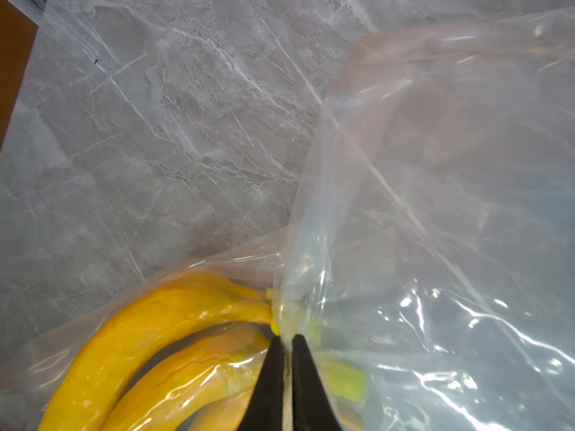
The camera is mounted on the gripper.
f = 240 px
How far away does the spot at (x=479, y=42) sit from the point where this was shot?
0.191 m
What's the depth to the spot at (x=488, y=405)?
0.155 m
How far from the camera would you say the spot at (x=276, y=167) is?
0.198 m
